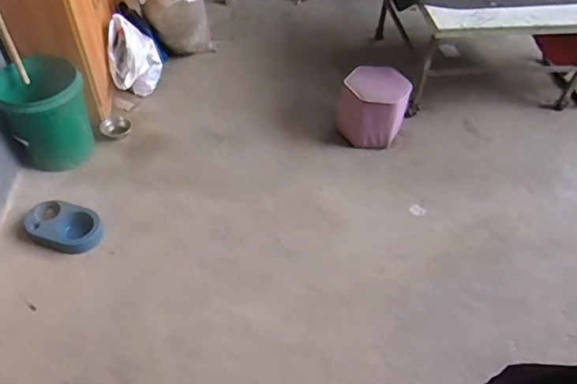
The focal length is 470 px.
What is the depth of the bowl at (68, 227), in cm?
178.8
